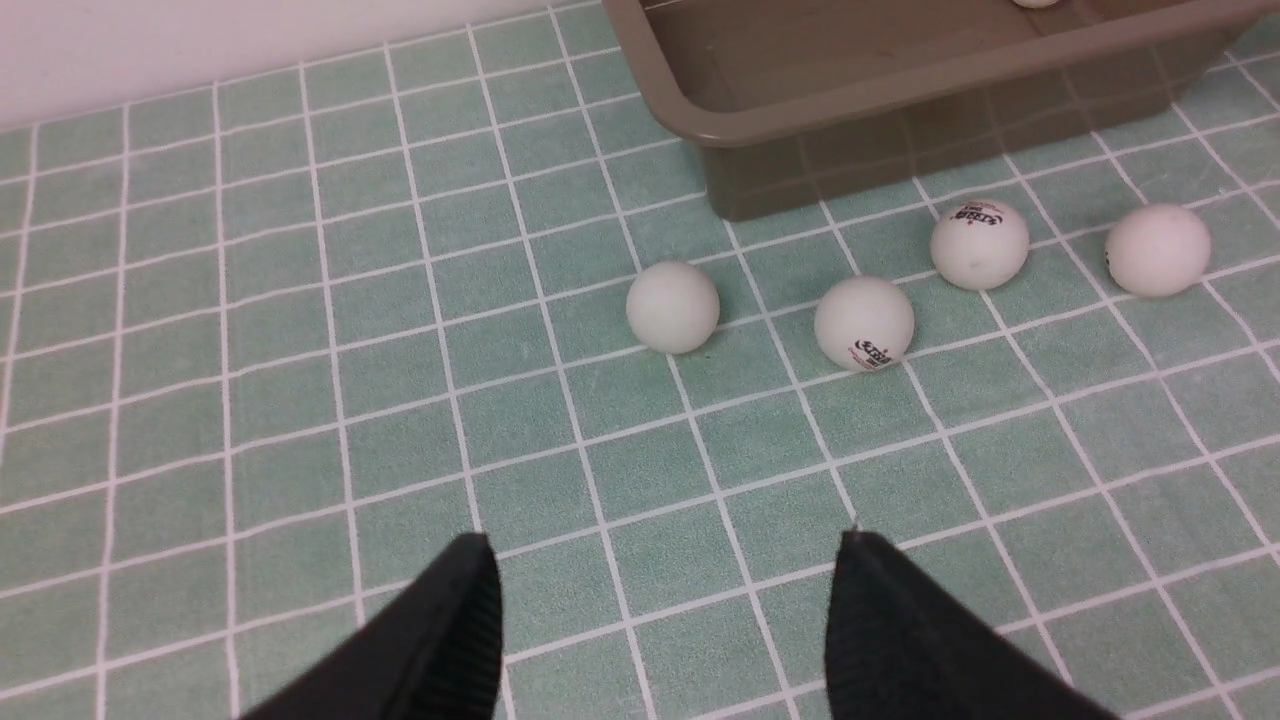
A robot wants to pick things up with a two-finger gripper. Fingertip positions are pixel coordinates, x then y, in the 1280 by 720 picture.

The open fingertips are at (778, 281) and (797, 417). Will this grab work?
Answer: No

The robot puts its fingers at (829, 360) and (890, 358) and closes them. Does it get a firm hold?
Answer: No

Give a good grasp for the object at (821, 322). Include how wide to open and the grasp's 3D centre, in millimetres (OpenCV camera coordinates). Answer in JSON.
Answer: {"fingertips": [[786, 326], [930, 363]], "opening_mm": 62, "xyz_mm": [91, -12, 386]}

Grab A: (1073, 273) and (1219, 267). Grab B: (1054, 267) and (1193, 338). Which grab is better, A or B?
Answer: A

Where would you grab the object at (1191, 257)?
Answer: [[1078, 235], [1215, 302]]

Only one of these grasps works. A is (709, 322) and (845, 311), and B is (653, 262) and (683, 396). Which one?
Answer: B

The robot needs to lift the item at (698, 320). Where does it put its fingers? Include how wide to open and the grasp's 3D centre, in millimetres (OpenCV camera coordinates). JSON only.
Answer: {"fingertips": [[606, 326], [742, 322]], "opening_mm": 60, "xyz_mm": [13, -21, 396]}

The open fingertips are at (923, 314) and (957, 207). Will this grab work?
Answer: No

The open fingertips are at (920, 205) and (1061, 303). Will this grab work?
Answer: No

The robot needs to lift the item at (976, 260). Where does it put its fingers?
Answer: [[904, 268], [1038, 257]]

